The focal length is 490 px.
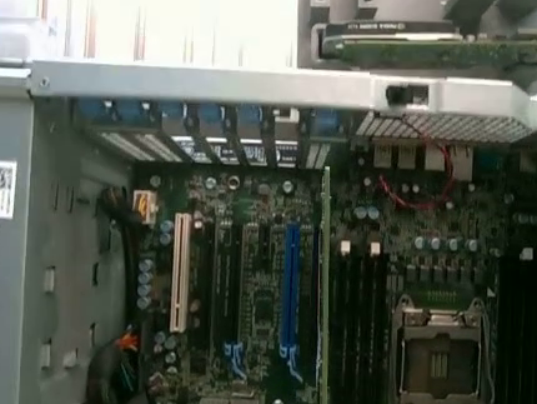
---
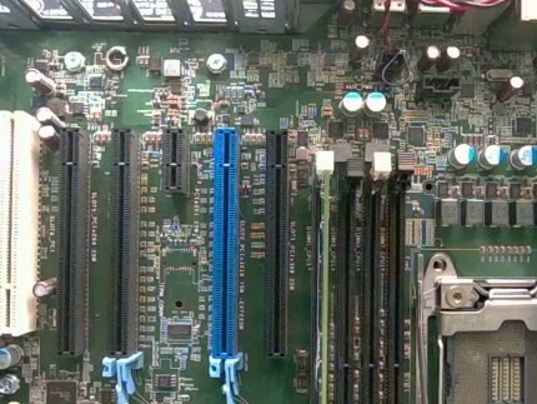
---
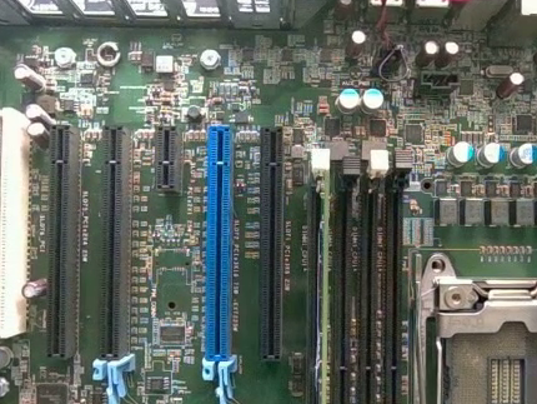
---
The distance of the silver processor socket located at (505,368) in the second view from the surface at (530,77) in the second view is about 0.125 m.
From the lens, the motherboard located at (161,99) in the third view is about 0.208 m away.
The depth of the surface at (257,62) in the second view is 0.213 m.
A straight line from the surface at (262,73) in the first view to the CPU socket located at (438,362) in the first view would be 0.255 m long.
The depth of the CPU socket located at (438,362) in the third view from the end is 0.356 m.
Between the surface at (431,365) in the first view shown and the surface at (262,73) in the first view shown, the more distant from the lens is the surface at (431,365) in the first view shown.
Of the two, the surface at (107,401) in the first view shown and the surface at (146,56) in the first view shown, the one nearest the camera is the surface at (107,401) in the first view shown.
